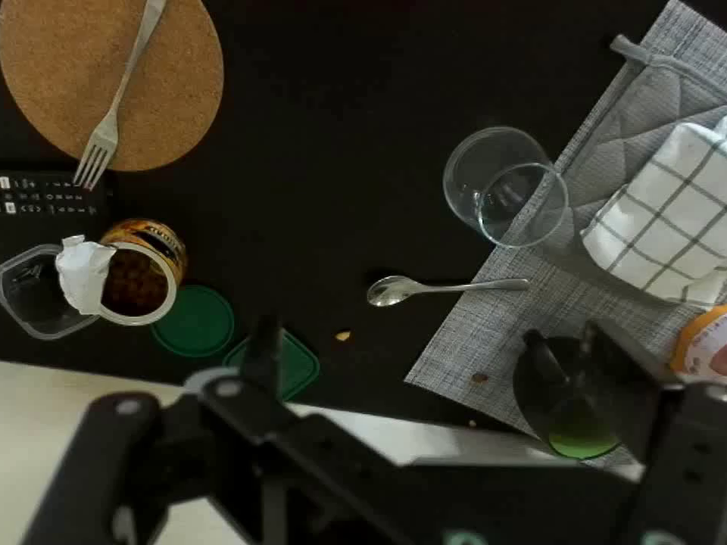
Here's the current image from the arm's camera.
[request] From where this photo was taken, how far away is point 137,151?
[reply] 48.6 cm
[request] Locate the silver spoon with one point.
[reply] 394,290
[request] Can the camera see the table right now? Reply YES or NO.
[reply] YES
